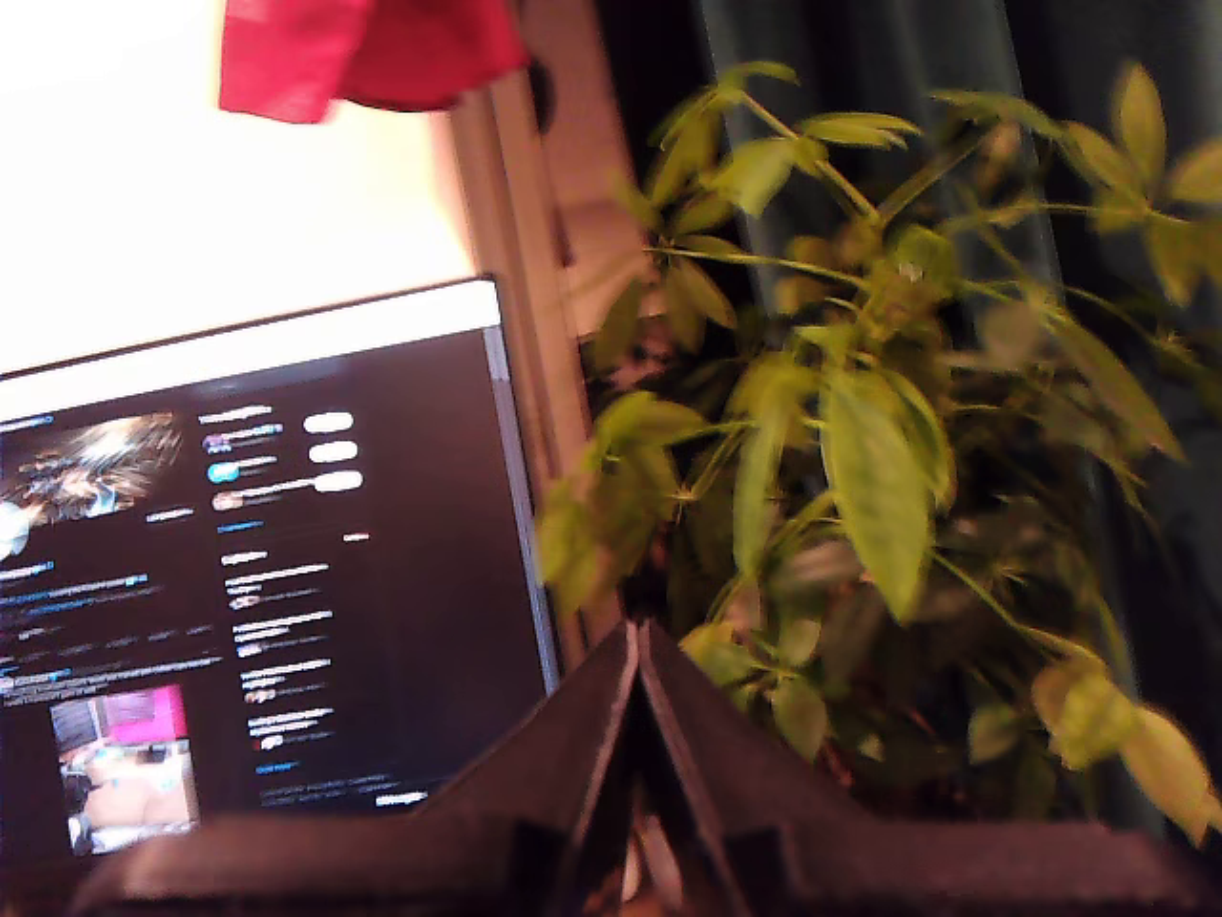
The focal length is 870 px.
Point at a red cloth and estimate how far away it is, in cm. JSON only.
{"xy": [365, 46], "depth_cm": 53.9}
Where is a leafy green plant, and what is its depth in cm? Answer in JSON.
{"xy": [860, 461], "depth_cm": 40.5}
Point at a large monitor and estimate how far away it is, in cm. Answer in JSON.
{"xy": [270, 575], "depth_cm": 53.6}
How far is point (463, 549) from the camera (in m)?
0.523
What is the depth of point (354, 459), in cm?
53.1
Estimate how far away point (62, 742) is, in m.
0.552
